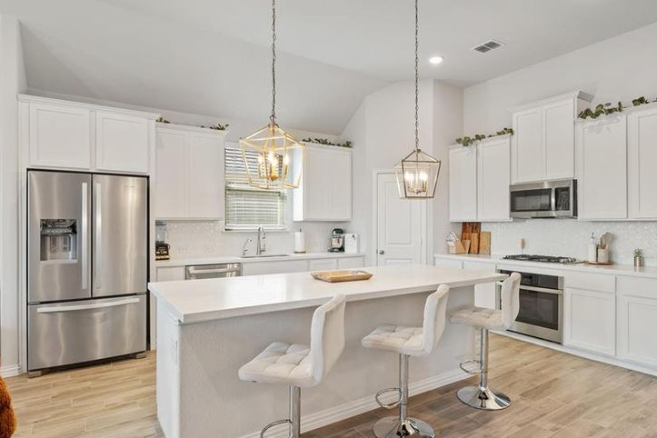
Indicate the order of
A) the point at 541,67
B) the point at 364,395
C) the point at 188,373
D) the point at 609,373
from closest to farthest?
the point at 188,373, the point at 364,395, the point at 609,373, the point at 541,67

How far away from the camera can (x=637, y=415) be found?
9.31 ft

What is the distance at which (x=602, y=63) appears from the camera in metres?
4.44

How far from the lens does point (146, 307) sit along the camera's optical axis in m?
4.43

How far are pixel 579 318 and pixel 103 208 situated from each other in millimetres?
4943

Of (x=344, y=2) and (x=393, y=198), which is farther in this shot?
(x=393, y=198)

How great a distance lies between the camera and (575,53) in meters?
4.69

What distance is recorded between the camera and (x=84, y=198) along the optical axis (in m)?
4.04

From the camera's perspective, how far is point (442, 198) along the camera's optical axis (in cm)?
578

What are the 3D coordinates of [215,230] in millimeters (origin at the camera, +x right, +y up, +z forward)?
(-1524, -157, 5648)

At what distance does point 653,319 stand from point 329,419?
9.95 feet

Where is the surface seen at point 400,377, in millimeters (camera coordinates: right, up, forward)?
(480, -1054, 2682)

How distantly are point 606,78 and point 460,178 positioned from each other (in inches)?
80.9

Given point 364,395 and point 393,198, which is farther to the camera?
point 393,198

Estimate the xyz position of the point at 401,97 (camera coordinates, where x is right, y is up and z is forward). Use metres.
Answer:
(1.07, 1.77, 5.90)

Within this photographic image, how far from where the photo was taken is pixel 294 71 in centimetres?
536

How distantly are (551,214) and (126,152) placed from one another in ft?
15.4

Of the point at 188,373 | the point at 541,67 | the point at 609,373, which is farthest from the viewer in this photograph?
the point at 541,67

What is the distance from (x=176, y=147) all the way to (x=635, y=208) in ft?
16.6

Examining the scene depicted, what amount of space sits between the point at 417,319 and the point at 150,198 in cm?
305

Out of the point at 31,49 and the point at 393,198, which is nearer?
the point at 31,49

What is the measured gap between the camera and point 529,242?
520cm

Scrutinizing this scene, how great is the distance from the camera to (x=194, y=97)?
17.5 ft
